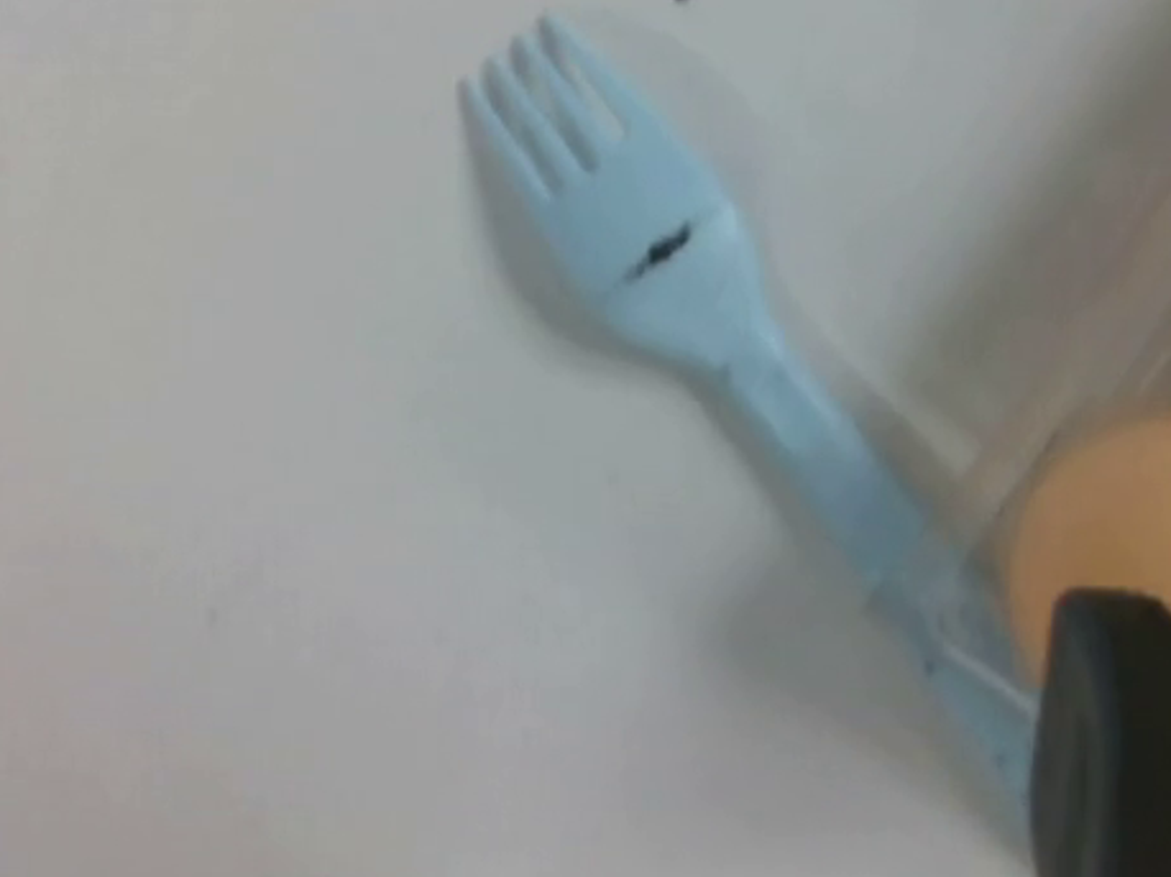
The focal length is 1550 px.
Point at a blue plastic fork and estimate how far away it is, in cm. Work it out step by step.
Pixel: (635, 218)
Endpoints: (518, 40), (1022, 810)
Apparent size = sqrt((1022 - 518)**2 + (810 - 40)**2) = 920 px
Physical size ~ 14.0 cm
Distance from the camera = focal length * physical size / apparent size = 1550 * 14.0 / 920 = 23.6 cm
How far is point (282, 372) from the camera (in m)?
0.239
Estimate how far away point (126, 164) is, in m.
0.237
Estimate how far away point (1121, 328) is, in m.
0.230
